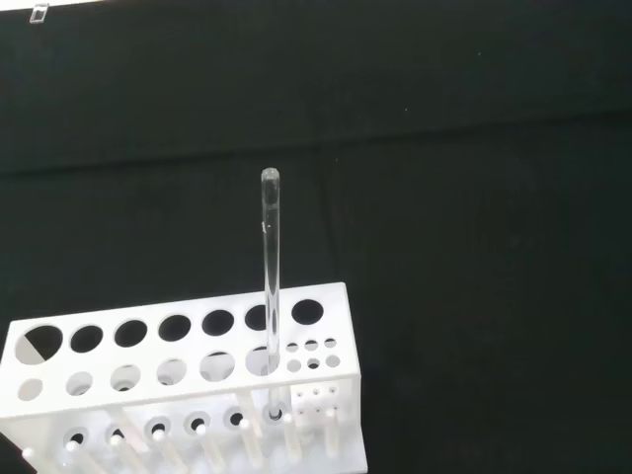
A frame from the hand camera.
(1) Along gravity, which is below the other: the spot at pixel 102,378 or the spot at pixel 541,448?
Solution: The spot at pixel 541,448 is lower.
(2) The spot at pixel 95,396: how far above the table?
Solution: It's 0.089 m up.
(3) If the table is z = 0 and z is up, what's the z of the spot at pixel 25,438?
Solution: It's 0.049 m up.
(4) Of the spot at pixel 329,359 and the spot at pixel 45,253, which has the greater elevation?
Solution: The spot at pixel 329,359 is higher.
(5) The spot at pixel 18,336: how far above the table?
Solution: It's 0.086 m up.
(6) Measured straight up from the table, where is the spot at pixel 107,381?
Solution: It's 0.088 m up.
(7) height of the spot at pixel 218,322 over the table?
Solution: It's 0.079 m up.
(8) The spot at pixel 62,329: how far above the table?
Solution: It's 0.088 m up.
